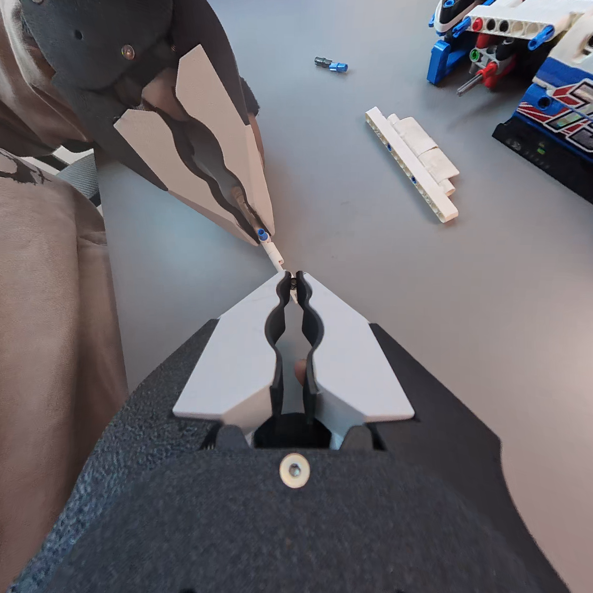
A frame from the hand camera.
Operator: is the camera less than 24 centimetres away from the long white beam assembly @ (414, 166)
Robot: Yes.
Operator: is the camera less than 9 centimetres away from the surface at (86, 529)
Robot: Yes.
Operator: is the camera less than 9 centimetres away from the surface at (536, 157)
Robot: No.
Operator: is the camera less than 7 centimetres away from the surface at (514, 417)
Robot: No.
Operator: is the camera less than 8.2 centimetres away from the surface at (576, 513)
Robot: No.
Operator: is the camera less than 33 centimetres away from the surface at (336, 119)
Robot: Yes.
